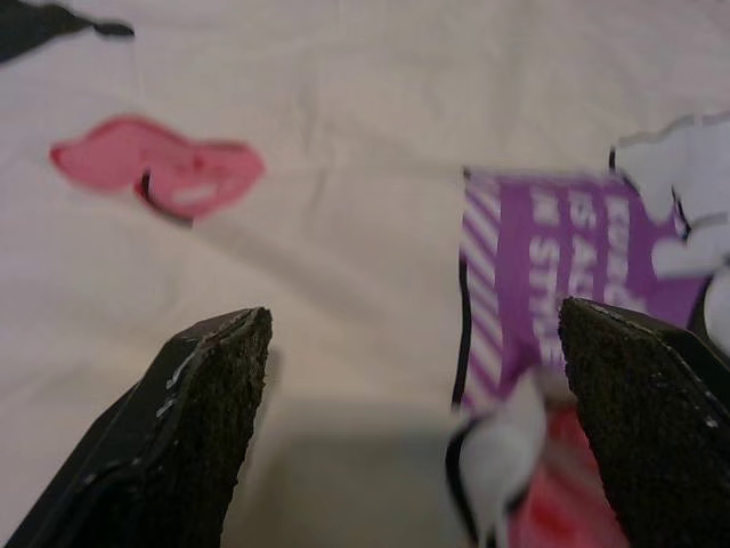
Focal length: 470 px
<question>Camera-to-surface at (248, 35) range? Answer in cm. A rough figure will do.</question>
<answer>22 cm</answer>
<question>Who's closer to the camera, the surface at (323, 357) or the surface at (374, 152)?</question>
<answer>the surface at (323, 357)</answer>
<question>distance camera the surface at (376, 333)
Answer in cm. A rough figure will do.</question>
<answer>13 cm</answer>
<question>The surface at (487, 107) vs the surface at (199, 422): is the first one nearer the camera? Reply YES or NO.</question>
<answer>NO</answer>
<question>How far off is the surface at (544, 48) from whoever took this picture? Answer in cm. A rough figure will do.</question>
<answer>21 cm</answer>
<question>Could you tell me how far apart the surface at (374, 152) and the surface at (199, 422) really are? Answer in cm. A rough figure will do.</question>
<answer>13 cm</answer>
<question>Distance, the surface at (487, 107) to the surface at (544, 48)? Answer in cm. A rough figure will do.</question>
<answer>5 cm</answer>
